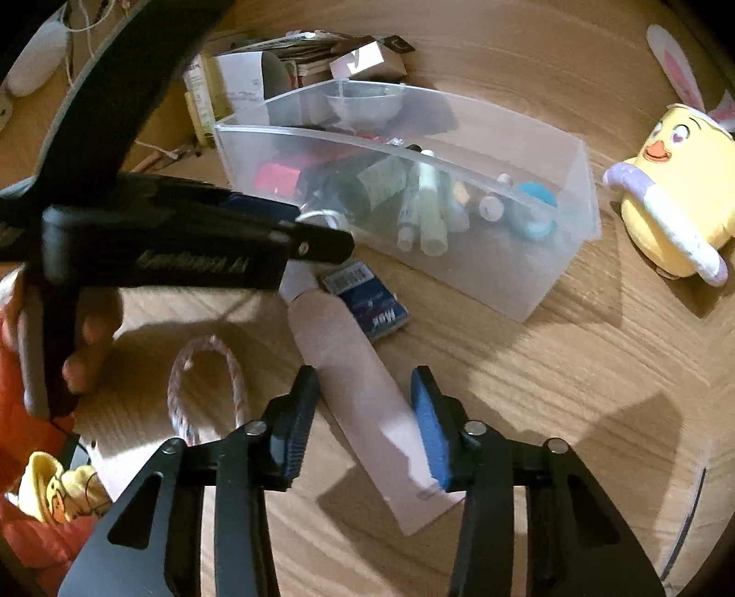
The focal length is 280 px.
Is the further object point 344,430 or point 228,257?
point 344,430

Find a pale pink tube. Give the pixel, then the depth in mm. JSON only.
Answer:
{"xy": [359, 377], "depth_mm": 113}

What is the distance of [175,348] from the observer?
143 millimetres

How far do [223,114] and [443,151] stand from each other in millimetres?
305

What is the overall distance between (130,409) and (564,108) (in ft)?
1.582

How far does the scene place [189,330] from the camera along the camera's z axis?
15.0 centimetres

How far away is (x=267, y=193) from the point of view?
20.2cm

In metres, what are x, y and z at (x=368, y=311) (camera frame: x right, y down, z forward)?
(0.003, 0.003, 0.143)

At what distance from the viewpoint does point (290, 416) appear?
82mm

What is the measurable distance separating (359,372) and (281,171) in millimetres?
140

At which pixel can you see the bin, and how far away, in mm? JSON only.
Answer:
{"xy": [528, 294], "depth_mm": 125}

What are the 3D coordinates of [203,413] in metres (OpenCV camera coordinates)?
(-0.080, 0.054, 0.120)

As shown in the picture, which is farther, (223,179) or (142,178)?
(223,179)

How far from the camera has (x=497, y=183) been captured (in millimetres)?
96

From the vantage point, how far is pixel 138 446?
106 millimetres

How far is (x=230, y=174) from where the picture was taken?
8.10 inches

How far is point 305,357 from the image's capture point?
0.125 meters

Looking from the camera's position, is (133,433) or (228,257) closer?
(228,257)

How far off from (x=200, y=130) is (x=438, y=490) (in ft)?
1.592
